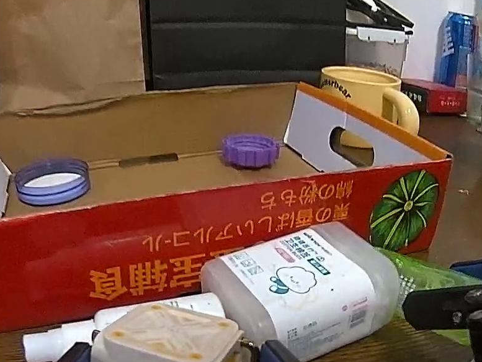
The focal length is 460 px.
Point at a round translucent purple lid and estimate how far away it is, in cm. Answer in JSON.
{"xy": [51, 181], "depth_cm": 38.9}
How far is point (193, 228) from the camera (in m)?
0.23
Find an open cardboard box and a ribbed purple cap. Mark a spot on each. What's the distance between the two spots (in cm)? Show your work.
Open cardboard box: pixel (118, 270), depth: about 23.4 cm
Ribbed purple cap: pixel (251, 149), depth: about 41.1 cm
Offset across the image: about 13.6 cm
Depth offset = 41.1 - 23.4 = 17.7 cm
Distance = sqrt(offset across the image^2 + depth offset^2) = sqrt(13.6^2 + 17.7^2) = 22.3 cm
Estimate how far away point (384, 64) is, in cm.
56.8
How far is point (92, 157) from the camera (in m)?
0.43
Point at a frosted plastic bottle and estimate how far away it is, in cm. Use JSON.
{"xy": [305, 289], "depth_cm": 19.7}
